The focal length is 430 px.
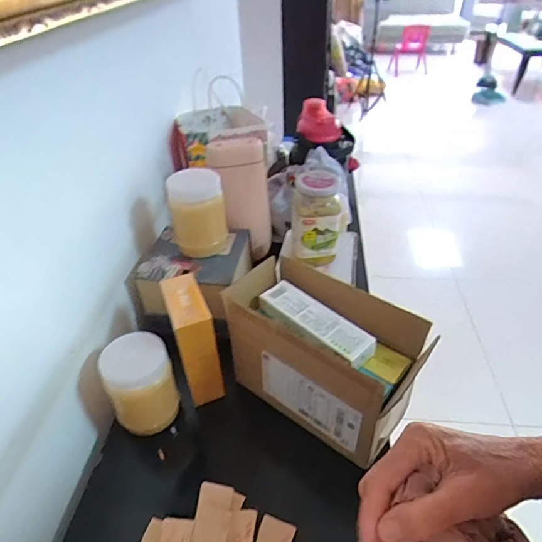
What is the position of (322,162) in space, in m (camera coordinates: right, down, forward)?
(0.091, -0.193, 0.768)

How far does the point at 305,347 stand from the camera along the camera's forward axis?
0.42 m

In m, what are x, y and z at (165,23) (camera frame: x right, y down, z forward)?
(-0.196, -0.462, 0.804)

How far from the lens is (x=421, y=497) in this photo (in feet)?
0.92

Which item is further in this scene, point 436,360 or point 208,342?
point 436,360

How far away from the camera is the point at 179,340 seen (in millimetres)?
462

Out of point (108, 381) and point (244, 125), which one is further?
point (244, 125)

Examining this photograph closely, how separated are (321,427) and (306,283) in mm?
162

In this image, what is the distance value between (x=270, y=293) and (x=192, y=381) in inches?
5.37

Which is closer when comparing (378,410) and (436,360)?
(378,410)

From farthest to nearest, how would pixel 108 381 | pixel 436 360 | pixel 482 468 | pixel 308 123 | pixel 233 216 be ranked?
pixel 436 360 > pixel 308 123 > pixel 233 216 > pixel 108 381 > pixel 482 468

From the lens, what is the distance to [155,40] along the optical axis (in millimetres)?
807

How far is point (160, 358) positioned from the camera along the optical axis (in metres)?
0.48

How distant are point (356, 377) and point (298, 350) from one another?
6.5cm

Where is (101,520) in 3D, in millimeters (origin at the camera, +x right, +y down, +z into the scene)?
(-186, 273, 472)

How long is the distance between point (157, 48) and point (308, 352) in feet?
2.14

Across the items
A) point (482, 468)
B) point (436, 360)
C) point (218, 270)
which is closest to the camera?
point (482, 468)

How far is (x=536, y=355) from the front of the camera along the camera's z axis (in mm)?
1574

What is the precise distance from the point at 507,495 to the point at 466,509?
3.1 centimetres

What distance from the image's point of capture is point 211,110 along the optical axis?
78.4cm

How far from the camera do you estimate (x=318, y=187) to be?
0.57 meters

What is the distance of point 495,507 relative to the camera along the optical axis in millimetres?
277

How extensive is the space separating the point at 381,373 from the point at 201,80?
0.60 meters
